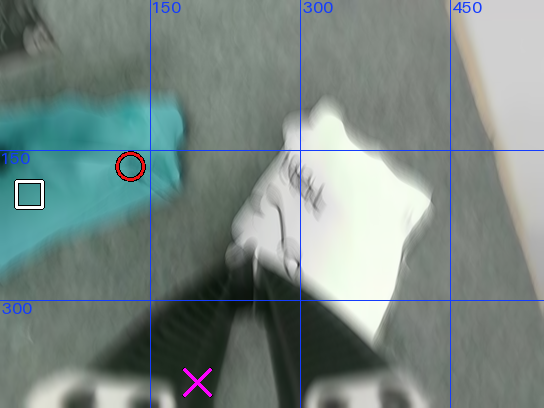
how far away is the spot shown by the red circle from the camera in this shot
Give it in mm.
306 millimetres
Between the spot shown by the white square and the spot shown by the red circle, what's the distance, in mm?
73 millimetres
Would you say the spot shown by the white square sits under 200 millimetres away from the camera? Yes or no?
No
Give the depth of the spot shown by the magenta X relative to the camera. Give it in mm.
82 millimetres
